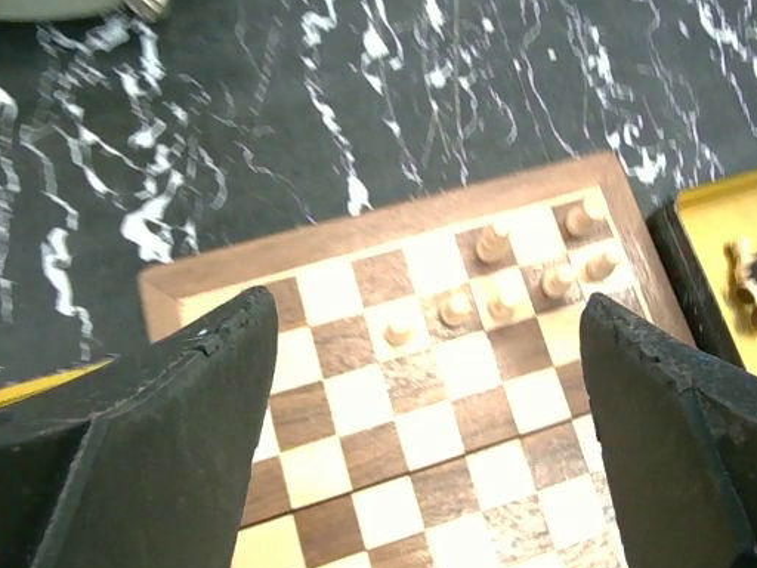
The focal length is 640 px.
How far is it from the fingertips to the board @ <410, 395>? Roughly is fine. 0.20 metres
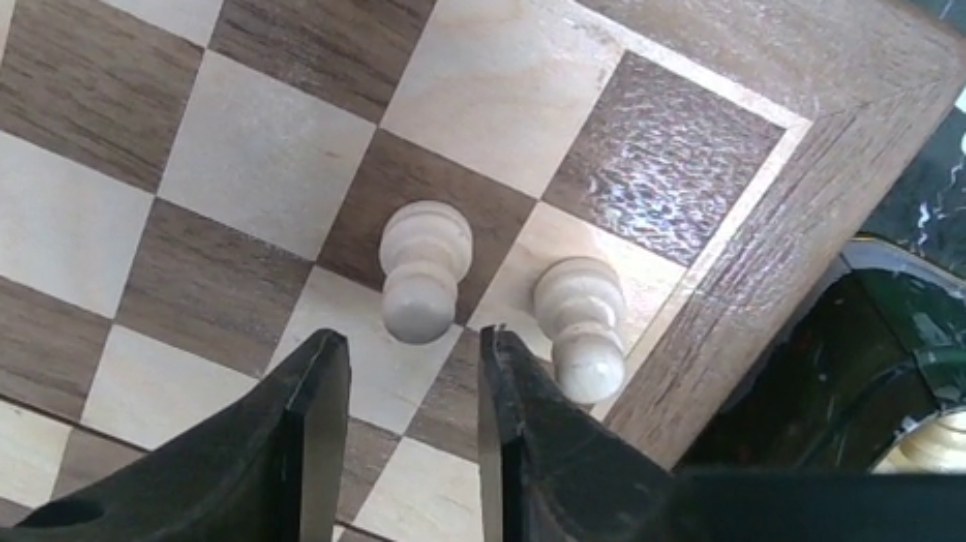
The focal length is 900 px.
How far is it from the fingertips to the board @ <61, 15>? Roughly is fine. 0.08 metres
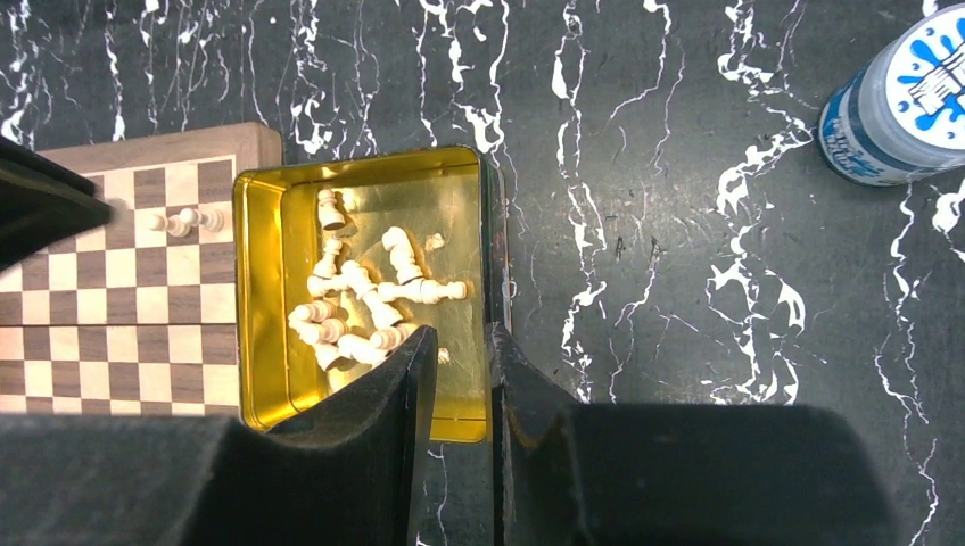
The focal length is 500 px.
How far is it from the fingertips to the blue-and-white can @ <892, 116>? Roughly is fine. 0.21 metres
